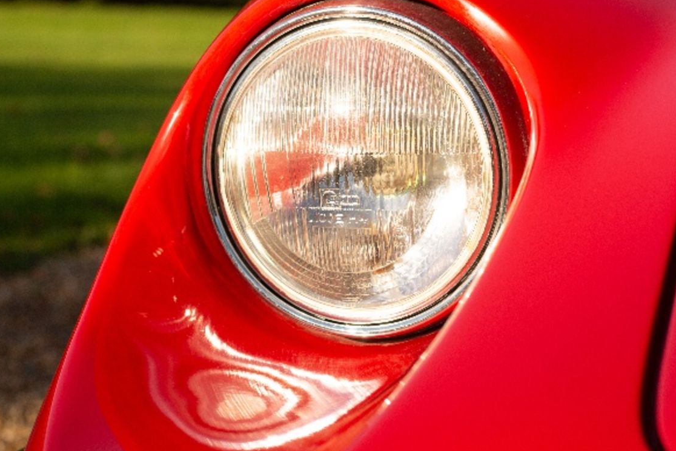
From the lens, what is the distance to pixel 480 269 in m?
0.81

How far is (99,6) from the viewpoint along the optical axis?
42.1 feet

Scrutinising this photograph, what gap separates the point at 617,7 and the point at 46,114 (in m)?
5.53

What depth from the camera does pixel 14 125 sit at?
5746 mm

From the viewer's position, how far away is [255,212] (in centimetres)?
91

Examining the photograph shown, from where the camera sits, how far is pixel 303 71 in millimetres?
888

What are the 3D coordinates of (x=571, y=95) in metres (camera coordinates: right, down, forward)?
(0.18, -0.10, 0.86)

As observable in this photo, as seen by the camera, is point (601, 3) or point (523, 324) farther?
point (601, 3)

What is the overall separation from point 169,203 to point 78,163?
4226mm

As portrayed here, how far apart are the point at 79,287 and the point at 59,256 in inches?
13.7

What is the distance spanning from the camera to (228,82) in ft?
3.01

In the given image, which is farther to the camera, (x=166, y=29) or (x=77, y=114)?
(x=166, y=29)

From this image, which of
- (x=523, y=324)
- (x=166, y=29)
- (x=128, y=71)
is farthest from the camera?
(x=166, y=29)

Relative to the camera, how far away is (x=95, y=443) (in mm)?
851

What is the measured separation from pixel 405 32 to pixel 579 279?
243mm

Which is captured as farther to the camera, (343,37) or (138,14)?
(138,14)

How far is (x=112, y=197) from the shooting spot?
4.55 metres

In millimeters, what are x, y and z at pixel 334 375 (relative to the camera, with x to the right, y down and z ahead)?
(-3, 116, 863)

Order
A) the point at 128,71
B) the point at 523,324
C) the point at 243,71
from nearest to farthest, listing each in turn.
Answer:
the point at 523,324 → the point at 243,71 → the point at 128,71

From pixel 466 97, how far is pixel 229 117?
0.20 m

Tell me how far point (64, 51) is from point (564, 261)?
8.59m

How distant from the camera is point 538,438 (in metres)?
0.70

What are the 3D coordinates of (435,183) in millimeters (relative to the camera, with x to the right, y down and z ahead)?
(78, -33, 876)
